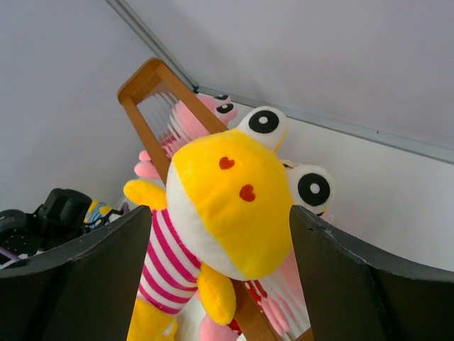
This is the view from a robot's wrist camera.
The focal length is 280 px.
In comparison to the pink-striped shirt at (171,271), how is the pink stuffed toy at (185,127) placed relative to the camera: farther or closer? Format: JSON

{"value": "farther"}

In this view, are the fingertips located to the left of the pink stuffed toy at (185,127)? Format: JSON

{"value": false}

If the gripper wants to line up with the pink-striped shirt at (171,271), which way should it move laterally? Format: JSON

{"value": "left"}

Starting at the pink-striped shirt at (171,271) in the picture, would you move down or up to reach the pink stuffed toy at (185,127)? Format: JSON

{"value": "up"}

